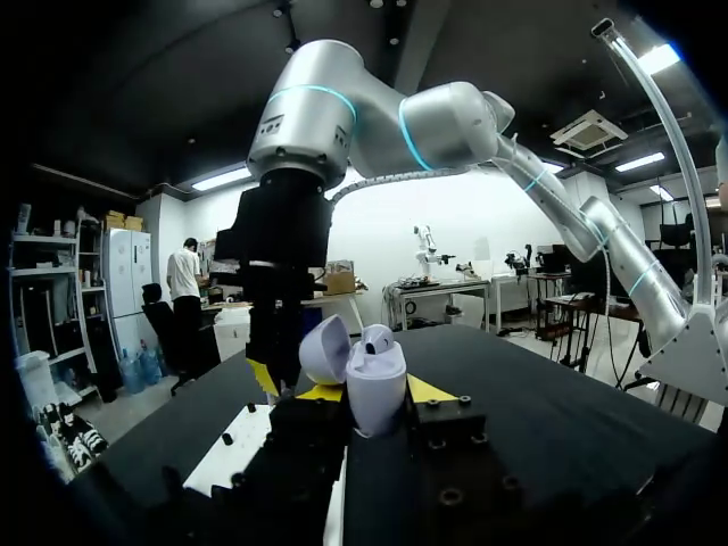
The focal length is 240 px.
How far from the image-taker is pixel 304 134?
0.15 meters

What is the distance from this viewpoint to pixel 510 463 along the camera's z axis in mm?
152

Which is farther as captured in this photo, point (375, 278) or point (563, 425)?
point (375, 278)

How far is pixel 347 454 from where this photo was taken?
204mm

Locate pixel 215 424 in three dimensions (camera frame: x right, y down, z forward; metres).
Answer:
(-0.230, 0.193, 0.234)

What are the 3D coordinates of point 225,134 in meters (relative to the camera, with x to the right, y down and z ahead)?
(-2.134, -2.093, 2.296)

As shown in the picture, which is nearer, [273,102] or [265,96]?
[273,102]

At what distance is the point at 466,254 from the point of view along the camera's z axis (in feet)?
10.44

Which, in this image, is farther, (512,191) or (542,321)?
(512,191)

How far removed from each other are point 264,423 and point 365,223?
9.915 feet

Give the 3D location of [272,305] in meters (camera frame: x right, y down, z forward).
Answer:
(-0.083, 0.014, 0.170)

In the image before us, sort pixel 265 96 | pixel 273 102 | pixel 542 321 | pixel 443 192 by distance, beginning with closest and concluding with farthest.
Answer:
pixel 273 102 < pixel 265 96 < pixel 542 321 < pixel 443 192

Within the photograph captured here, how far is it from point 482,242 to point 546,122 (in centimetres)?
247.4

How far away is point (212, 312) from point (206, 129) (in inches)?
98.77

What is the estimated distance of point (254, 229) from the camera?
163 mm

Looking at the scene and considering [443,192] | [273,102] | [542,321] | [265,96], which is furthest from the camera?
[443,192]

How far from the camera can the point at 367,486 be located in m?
0.16

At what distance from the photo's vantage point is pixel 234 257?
0.17m

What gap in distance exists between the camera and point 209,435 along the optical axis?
0.679 ft

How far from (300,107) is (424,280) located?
8.050 feet

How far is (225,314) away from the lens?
75.09 inches

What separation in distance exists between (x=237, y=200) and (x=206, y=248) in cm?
86.7

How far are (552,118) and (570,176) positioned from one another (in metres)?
1.53
